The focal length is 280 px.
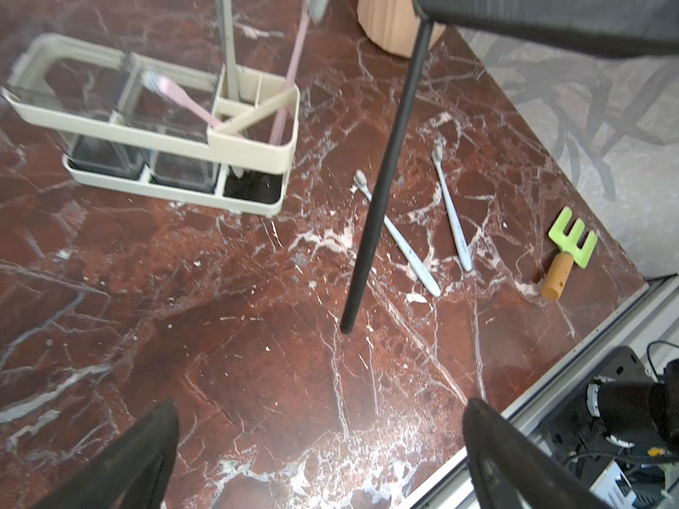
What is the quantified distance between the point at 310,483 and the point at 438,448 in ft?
0.46

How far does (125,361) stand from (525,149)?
66.0 cm

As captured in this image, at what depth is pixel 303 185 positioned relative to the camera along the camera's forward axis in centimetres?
37.2

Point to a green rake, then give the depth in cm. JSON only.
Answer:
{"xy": [572, 240], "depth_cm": 48.0}

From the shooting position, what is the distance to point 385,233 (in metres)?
0.39

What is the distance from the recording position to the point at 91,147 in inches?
10.98

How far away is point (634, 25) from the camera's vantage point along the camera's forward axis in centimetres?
8.1

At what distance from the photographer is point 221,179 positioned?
318 mm

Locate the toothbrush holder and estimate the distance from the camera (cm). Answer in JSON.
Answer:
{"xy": [160, 139], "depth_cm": 23.1}

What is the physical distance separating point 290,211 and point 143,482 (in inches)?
11.73

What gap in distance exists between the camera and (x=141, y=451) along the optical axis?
7.3 centimetres

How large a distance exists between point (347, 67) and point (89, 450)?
0.56 m

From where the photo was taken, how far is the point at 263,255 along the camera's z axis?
0.32 metres

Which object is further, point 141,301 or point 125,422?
point 141,301

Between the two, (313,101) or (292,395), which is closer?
(292,395)

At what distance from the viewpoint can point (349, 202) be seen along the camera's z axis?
15.14 inches

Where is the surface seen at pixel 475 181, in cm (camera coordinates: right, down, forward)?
(21.4, -10.9, 47.1)

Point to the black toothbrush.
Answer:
[383,185]

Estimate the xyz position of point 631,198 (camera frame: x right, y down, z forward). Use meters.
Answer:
(0.517, -0.094, 0.547)

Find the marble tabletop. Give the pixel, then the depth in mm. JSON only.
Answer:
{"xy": [134, 286], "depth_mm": 271}

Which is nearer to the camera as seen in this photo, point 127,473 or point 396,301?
point 127,473
